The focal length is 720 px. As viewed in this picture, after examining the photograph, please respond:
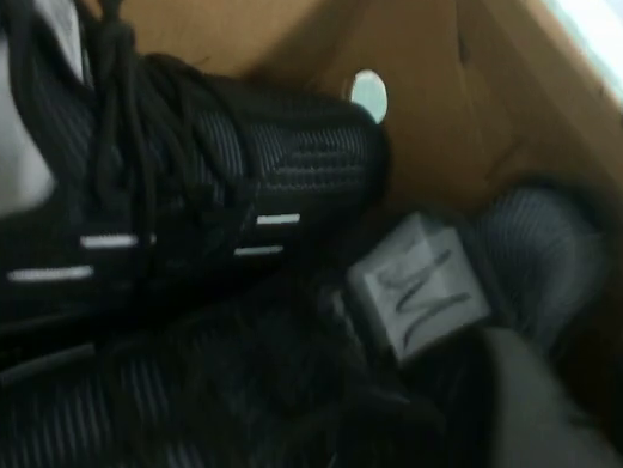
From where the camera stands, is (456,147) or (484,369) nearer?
(484,369)

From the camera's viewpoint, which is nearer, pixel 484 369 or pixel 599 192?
pixel 484 369

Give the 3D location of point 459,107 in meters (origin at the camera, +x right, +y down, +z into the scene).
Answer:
(0.056, -0.048, 0.277)

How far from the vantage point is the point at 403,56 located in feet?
0.952

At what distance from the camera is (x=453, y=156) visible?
285 millimetres

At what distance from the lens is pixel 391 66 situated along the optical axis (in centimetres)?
29.6

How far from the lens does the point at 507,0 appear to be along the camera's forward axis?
0.249 metres

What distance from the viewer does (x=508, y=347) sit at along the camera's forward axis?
0.338 ft

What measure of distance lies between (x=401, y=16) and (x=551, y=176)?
87 millimetres

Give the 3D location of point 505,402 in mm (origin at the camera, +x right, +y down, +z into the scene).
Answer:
(23, 20, 85)

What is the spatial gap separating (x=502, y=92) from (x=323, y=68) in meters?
0.088

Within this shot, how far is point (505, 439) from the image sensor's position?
76 mm

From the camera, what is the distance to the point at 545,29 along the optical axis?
0.242m

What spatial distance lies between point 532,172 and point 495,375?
18.0 centimetres

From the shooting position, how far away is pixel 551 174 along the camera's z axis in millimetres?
254

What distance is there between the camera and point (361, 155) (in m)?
0.258

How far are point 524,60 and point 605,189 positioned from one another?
5.2cm

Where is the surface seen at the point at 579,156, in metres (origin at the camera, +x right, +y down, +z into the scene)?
(0.089, -0.026, 0.244)

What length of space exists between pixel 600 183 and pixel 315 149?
0.094 metres

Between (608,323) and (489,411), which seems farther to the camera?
(608,323)

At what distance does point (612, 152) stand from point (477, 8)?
0.069 m
